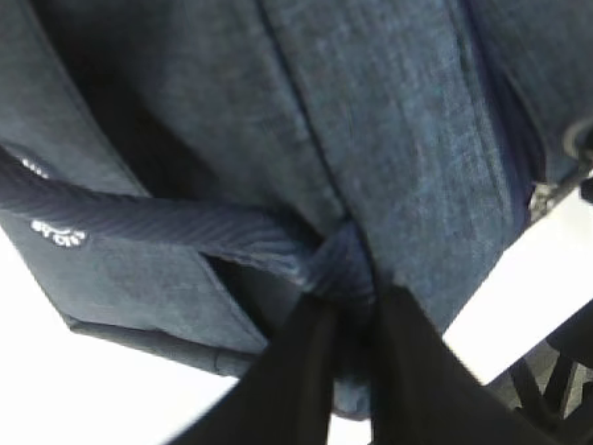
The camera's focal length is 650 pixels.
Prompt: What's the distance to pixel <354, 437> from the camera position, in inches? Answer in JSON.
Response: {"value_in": 14.5}

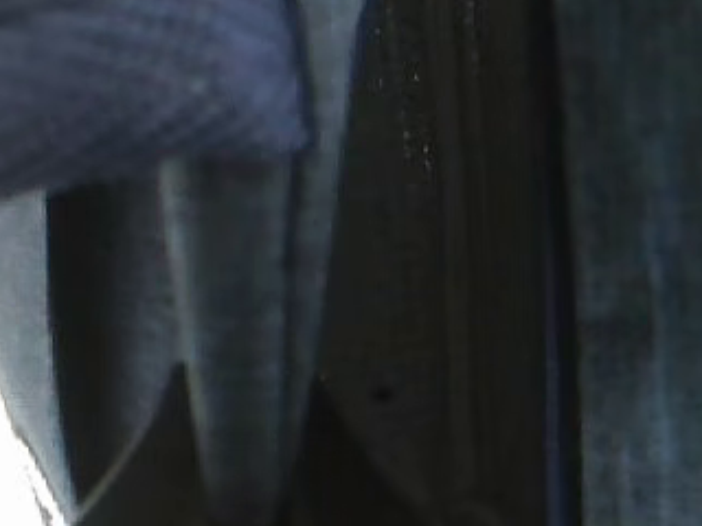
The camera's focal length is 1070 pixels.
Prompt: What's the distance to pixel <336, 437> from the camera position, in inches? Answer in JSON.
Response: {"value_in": 4.1}

